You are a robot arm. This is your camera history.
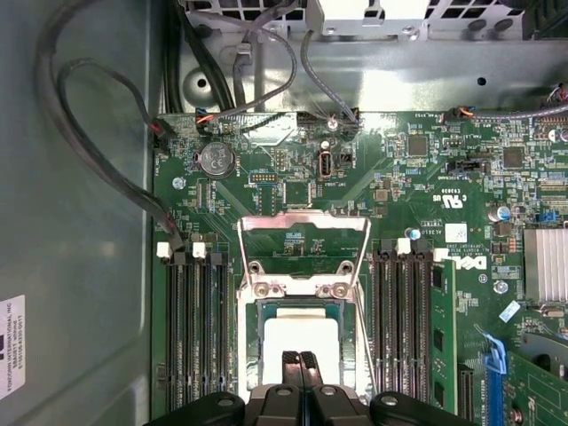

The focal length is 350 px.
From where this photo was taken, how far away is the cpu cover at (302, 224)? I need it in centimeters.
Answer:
roughly 21.2 centimeters
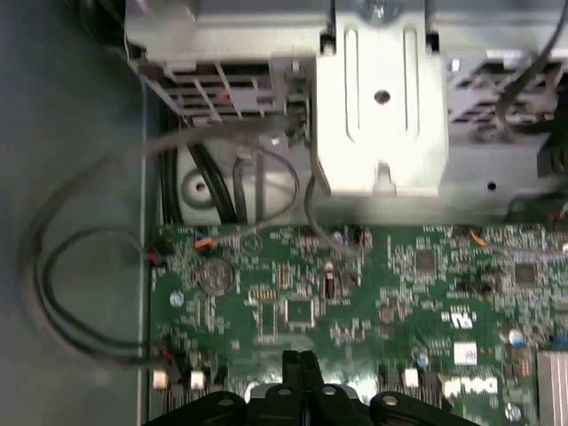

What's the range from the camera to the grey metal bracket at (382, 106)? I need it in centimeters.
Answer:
roughly 12.7 centimeters
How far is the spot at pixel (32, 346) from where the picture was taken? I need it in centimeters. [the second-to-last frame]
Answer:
roughly 11.8 centimeters
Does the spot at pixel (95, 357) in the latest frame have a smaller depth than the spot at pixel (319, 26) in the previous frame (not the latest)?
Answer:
yes
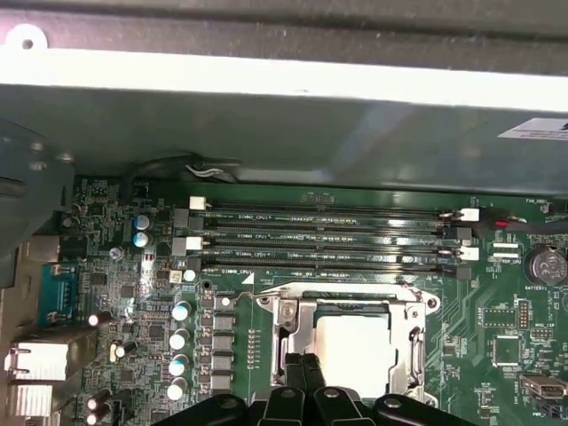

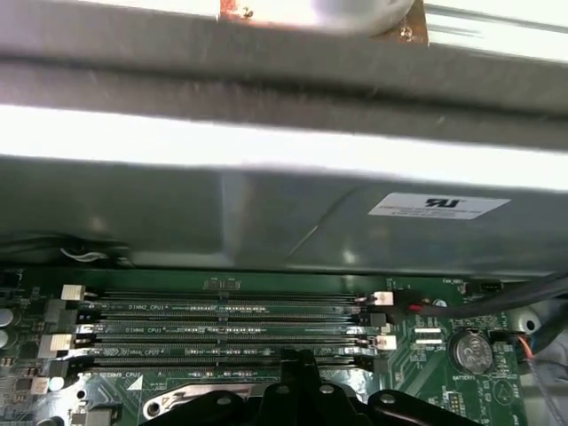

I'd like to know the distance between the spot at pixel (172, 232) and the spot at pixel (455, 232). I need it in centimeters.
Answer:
roughly 9.7 centimeters
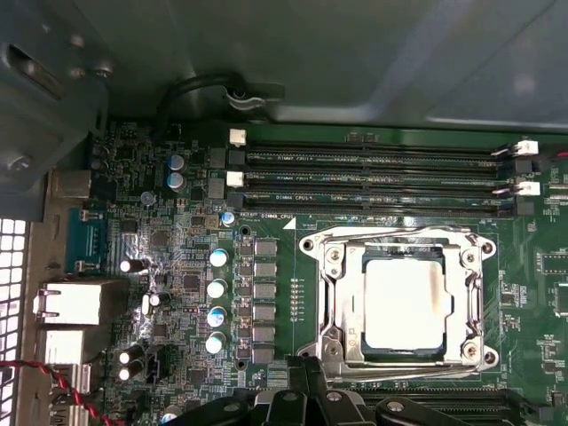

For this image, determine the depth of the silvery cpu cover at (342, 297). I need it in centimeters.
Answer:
roughly 17.2 centimeters
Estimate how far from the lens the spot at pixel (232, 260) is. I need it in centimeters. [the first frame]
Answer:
roughly 21.3 centimeters
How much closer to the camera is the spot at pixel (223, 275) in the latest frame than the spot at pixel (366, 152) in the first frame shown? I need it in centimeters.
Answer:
3.9 centimeters
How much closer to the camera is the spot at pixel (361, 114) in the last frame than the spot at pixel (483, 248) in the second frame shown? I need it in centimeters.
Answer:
2.7 centimeters
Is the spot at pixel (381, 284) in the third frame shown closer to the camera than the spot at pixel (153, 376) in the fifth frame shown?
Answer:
no
